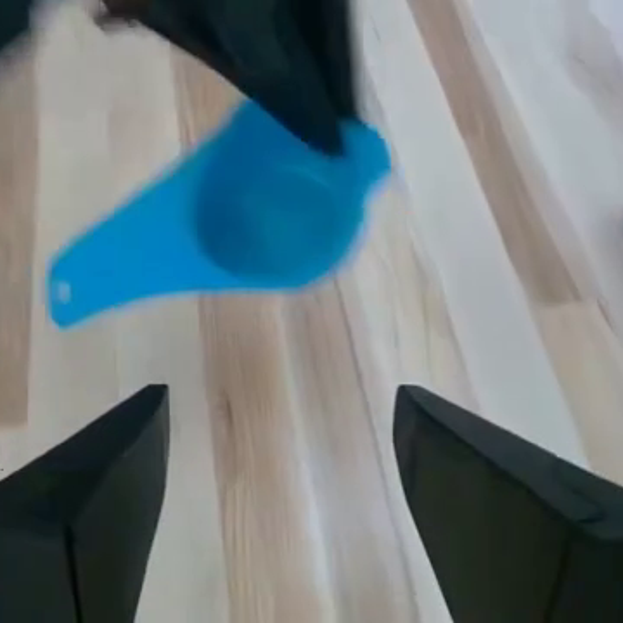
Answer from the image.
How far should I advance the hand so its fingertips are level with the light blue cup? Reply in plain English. Around 7.5 centimetres to go.
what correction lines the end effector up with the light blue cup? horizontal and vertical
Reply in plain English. Move 0.7 centimetres to the left and 2.2 centimetres up to align with the light blue cup.
